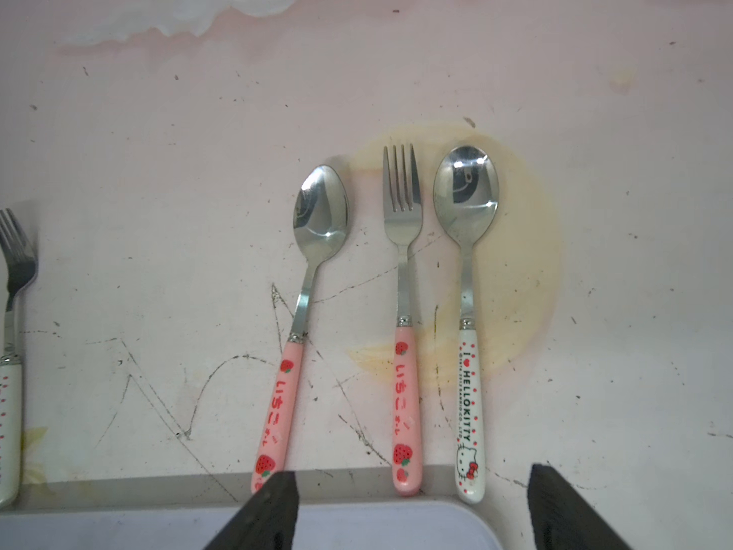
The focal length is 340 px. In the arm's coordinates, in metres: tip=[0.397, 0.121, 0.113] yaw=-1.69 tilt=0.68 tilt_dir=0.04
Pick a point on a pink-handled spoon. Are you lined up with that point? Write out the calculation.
Pink-handled spoon: pixel (322, 212)
Spot straight below the gripper: (433, 429)
Error right in the image ≈ -0.063 m
Error up in the image ≈ 0.114 m
Image right, in the arm's axes = (cos(yaw), sin(yaw)) = (cos(-1.69), sin(-1.69)) = (-0.119, -0.993)
Image up, in the arm's axes = (-sin(yaw), cos(yaw)) = (0.993, -0.119)
Move = error right * image right + error up * image up = -0.063 * (-0.119, -0.993) + 0.114 * (0.993, -0.119) = (0.121, 0.049) m
New position = tip + move = (0.397, 0.121) + (0.121, 0.049) = (0.518, 0.170) m
Length of the move = sqrt(0.121^2 + 0.049^2) = 0.131 m
Lined up (within 0.02 m)? 0.131 >= 0.02, so no
